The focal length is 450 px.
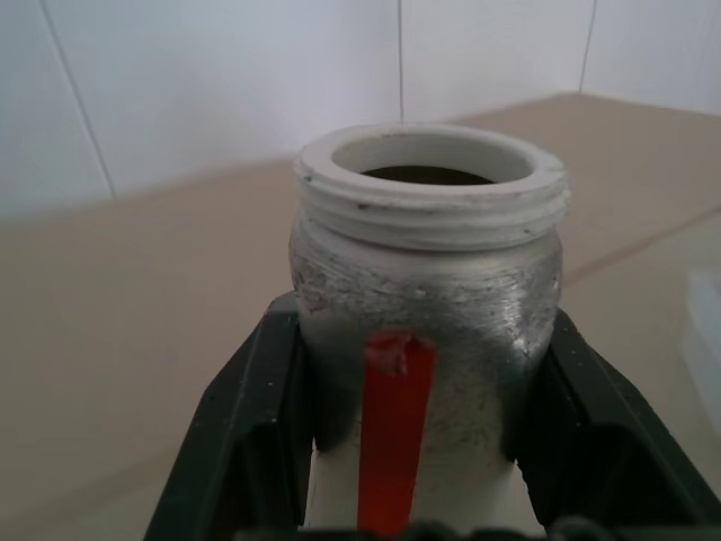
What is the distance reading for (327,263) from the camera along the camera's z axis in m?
0.06

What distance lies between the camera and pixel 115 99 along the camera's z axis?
46.5 cm

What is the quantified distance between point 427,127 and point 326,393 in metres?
0.05

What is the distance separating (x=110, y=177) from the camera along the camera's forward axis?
493mm

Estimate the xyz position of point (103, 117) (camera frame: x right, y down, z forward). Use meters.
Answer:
(-0.273, -0.164, 0.466)

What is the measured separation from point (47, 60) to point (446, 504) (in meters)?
0.53

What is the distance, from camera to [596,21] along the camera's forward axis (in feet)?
2.50

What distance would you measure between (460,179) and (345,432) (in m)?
0.05

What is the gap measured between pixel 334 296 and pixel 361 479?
0.107 feet

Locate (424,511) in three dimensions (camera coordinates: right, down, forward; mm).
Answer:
(11, 40, 74)

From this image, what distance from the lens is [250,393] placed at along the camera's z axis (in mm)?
62

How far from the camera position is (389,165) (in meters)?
0.08

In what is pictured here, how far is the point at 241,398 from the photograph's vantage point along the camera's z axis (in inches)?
2.43

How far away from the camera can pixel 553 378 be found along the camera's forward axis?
0.217 ft

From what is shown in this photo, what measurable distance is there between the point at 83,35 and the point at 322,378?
0.51m

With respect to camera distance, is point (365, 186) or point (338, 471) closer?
point (365, 186)

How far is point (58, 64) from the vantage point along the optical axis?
431mm

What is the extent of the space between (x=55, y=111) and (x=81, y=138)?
0.03 m

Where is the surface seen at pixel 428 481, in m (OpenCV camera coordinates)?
(0.011, 0.034, 0.071)
